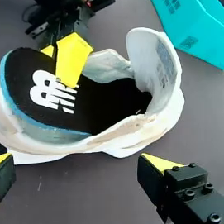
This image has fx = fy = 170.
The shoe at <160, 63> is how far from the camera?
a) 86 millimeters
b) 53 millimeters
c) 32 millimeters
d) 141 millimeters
d
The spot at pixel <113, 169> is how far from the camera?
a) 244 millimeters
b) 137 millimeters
a
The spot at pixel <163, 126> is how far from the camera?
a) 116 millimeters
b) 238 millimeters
b
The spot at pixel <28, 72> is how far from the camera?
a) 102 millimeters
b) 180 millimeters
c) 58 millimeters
a
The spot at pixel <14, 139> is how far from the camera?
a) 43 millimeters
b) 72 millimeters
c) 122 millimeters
c
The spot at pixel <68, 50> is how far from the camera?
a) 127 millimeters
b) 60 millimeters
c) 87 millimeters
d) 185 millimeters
a
